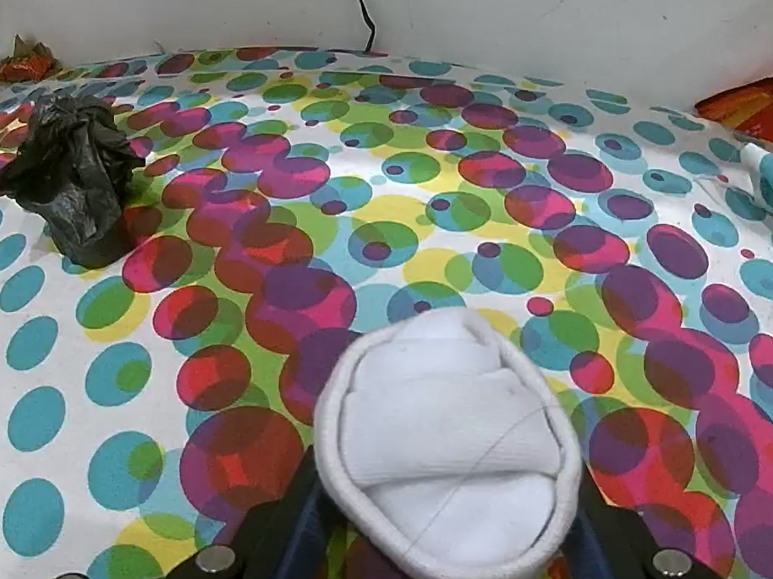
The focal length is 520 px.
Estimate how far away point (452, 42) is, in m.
0.281
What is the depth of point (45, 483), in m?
0.115
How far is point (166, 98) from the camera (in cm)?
25.7
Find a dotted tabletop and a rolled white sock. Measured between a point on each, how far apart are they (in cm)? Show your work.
Dotted tabletop: at (28, 415), depth ≈ 12.8 cm
Rolled white sock: at (446, 445), depth ≈ 9.0 cm
Difference in the image plane ≈ 13.5 cm
Depth difference = 12.8 − 9.0 = 3.8 cm
Distance = √(difference in the image plane² + depth difference²) = √(13.5² + 3.8²) = 14.0 cm
